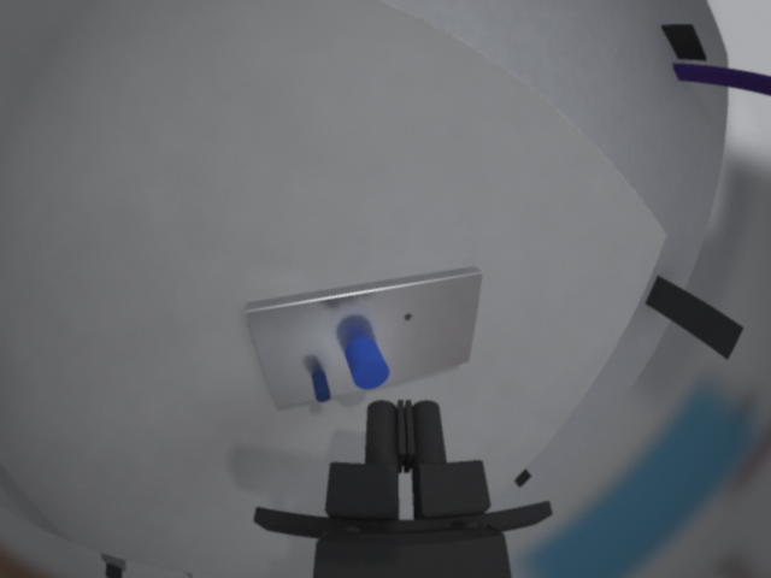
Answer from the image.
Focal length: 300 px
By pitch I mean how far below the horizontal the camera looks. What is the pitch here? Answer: 58 deg
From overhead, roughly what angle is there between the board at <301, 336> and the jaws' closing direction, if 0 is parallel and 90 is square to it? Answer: 3 deg
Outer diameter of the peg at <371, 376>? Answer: 0.7in
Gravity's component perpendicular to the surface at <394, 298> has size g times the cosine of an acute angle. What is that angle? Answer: 0 deg
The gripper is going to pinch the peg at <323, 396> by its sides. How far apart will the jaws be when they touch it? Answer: 0.3in
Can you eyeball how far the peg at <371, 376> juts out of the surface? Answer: 0.8in
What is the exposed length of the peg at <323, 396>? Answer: 0.7in
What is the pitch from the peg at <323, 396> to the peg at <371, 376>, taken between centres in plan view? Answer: 1.1in
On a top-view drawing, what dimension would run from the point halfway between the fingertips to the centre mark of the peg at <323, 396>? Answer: 1.3in
